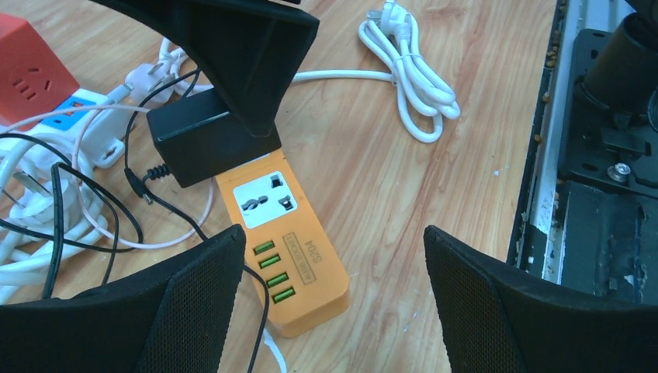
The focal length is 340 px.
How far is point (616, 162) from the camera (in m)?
0.246
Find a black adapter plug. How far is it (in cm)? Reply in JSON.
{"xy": [204, 141], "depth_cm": 20.6}
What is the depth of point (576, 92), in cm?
28.7
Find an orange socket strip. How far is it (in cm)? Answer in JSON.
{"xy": [291, 256], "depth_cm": 19.3}
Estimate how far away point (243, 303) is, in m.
0.210
